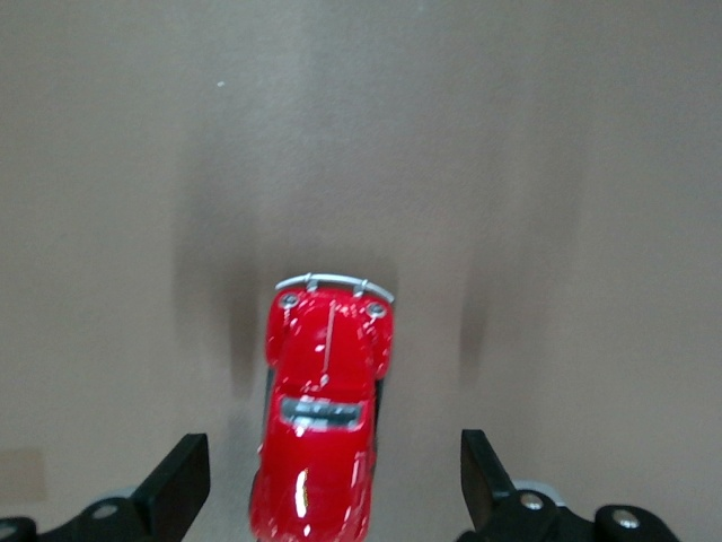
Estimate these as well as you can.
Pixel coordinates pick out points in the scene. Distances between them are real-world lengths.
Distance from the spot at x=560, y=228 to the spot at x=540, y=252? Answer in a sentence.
The vector from the spot at x=540, y=252 to the spot at x=560, y=228 has a length of 12mm.
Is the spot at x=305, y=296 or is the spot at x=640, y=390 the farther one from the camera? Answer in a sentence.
Out of the spot at x=305, y=296 and the spot at x=640, y=390, the one further from the camera is the spot at x=640, y=390.
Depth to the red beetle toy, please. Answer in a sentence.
The z-distance from the camera to the red beetle toy is 138mm.
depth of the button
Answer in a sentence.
I'd need a view that shows the button, and this one doesn't.
